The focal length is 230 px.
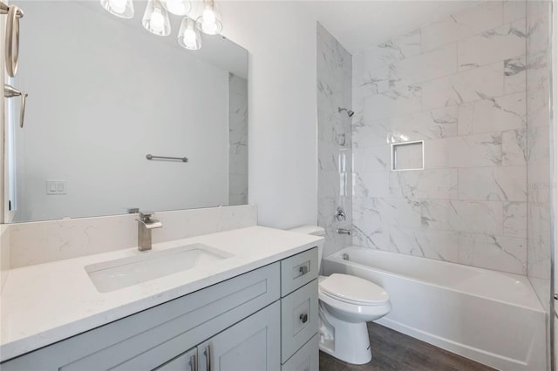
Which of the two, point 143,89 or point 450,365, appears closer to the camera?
point 143,89

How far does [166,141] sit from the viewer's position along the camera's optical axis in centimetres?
118

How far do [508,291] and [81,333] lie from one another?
2.58 meters

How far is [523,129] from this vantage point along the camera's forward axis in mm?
1852

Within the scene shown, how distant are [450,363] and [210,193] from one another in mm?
1934

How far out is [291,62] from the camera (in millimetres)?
1916

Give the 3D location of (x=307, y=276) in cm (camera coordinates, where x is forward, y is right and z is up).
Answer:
(112, 14, -44)

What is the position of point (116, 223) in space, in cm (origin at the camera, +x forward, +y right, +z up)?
(100, -69, -16)

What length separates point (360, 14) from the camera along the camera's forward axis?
2123mm

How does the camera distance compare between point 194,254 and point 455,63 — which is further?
point 455,63

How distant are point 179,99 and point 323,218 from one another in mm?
1621

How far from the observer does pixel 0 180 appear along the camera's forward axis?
0.72 meters

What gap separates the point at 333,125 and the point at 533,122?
1481mm

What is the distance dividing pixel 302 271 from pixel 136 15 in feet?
4.64

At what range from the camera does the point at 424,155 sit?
7.60ft

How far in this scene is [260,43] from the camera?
1.64 metres

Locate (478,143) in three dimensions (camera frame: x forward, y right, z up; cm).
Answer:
(204, 174, 37)

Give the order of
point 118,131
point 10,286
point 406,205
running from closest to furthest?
1. point 10,286
2. point 118,131
3. point 406,205

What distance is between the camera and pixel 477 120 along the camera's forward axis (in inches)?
80.7

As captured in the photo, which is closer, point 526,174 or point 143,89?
point 143,89

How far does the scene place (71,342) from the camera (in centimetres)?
48

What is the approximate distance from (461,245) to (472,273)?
0.80 ft

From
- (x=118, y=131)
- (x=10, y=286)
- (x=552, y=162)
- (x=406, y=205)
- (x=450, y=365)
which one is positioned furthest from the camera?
(x=406, y=205)
